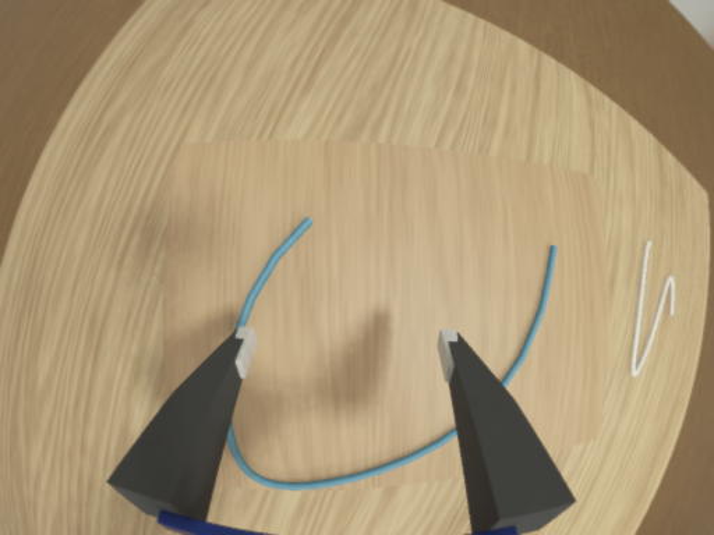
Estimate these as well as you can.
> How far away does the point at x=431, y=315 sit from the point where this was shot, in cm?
25.4 cm
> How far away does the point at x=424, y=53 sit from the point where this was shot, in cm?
28.2 cm
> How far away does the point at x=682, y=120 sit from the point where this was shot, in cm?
139.0 cm
